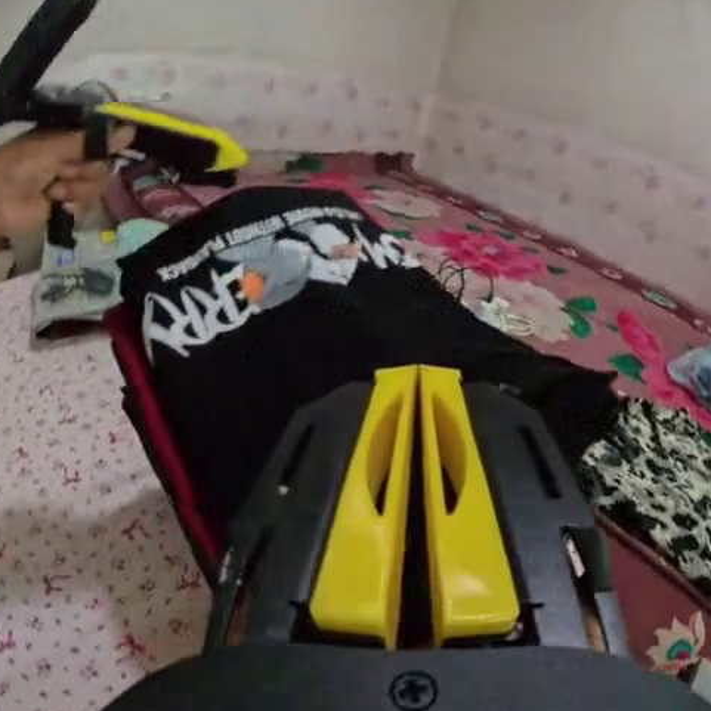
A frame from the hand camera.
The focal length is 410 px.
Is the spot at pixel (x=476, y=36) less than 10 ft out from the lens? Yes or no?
Yes
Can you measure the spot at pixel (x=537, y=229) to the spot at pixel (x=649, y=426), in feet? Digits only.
5.3
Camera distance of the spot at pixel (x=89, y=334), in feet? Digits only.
1.9
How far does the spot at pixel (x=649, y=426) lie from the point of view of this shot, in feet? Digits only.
2.2
